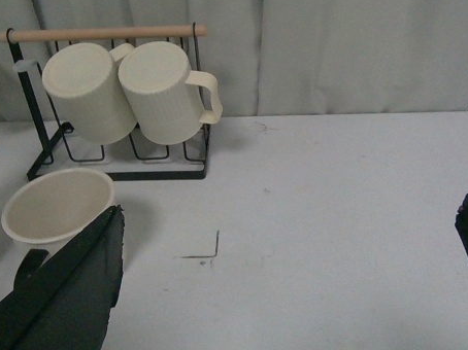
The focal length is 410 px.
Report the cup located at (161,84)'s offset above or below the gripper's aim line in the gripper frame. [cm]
11.1 centimeters down
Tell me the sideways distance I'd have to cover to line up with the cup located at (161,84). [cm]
8.9 centimeters to the left
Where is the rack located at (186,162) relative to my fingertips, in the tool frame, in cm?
8.0 centimeters to the left, 25.0 centimeters down and 35.7 centimeters forward
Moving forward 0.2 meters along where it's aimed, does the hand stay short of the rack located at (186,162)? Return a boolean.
true
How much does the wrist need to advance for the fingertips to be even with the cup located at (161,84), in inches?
11.8 inches
